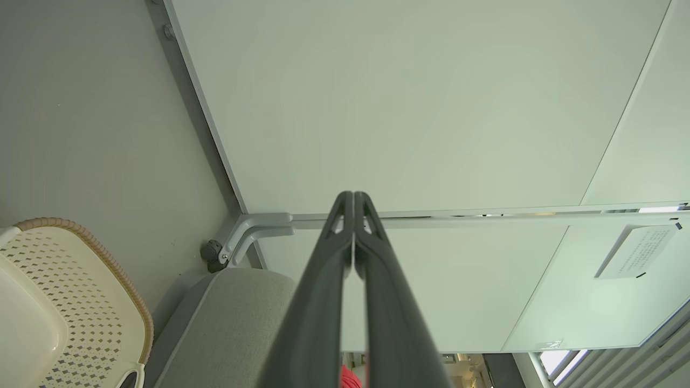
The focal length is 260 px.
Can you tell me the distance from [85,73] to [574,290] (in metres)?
1.618

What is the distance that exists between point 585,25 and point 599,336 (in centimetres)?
137.1

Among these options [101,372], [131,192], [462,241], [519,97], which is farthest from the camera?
[462,241]

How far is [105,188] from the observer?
0.528 m

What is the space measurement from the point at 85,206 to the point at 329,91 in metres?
0.595

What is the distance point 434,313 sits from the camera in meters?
1.201

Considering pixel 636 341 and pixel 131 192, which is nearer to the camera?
pixel 131 192

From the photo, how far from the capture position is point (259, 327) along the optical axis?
0.592 metres

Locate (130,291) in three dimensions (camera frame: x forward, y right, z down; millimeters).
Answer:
(404, -343, 136)

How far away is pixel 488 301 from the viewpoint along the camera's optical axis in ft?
3.730

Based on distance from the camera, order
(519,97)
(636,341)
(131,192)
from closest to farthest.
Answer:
(131,192) < (519,97) < (636,341)

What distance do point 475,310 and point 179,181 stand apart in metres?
1.268

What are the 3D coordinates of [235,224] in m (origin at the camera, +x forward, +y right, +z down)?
(0.962, -0.404, 0.071)

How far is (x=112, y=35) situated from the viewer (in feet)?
1.810

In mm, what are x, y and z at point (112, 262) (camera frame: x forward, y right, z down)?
(368, -339, 83)

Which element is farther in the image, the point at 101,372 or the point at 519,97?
the point at 519,97

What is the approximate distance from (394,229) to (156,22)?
0.916 metres

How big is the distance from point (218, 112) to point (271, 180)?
0.249 metres

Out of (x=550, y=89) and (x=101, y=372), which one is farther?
(x=550, y=89)

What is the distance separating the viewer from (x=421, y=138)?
773mm

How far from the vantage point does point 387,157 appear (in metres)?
0.815

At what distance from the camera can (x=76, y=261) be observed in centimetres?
35.7

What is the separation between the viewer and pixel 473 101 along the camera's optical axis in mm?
705
